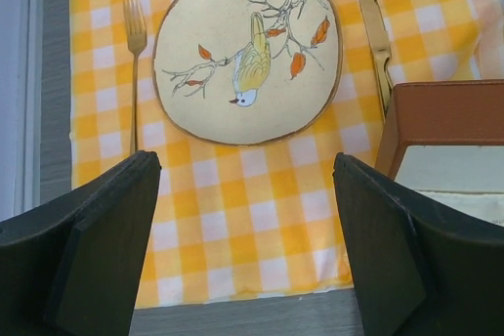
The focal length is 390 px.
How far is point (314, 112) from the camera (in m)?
0.366
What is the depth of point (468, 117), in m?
0.149
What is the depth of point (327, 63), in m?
0.376
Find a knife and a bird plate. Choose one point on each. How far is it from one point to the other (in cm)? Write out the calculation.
Knife: at (371, 13), depth ≈ 39.4 cm
Bird plate: at (247, 53), depth ≈ 40.1 cm
Offset in the image plane ≈ 13.4 cm
Depth offset = 40.1 - 39.4 = 0.7 cm
Distance = √(offset in the image plane² + depth offset²) = √(13.4² + 0.7²) = 13.4 cm
